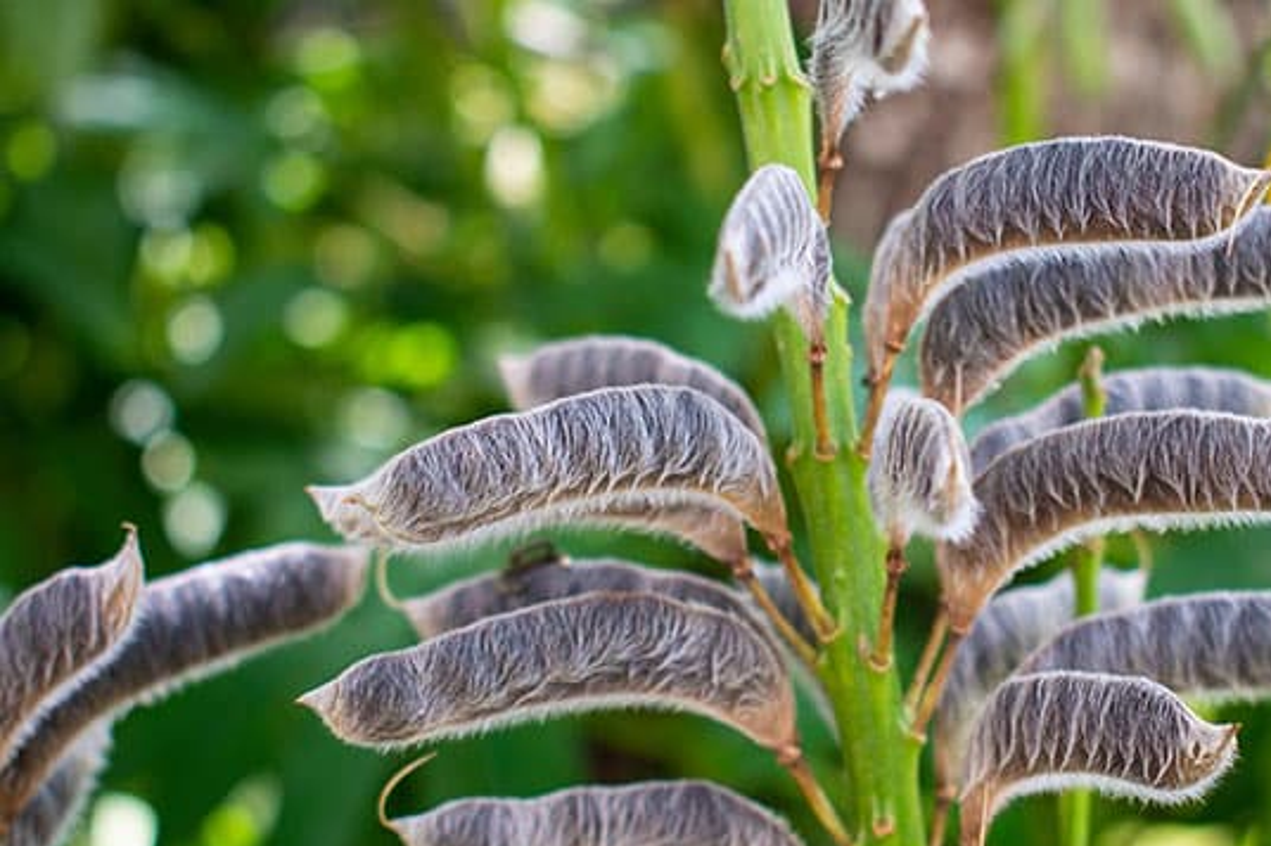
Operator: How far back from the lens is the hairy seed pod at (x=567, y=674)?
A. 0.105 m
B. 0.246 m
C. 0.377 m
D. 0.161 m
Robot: B
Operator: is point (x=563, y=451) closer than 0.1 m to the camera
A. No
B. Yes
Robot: A
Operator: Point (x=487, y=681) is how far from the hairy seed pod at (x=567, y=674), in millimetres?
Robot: 7 mm
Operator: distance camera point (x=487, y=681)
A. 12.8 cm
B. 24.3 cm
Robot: B
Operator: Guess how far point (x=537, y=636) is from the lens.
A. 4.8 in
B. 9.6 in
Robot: B
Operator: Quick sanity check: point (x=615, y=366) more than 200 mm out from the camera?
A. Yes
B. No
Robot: A
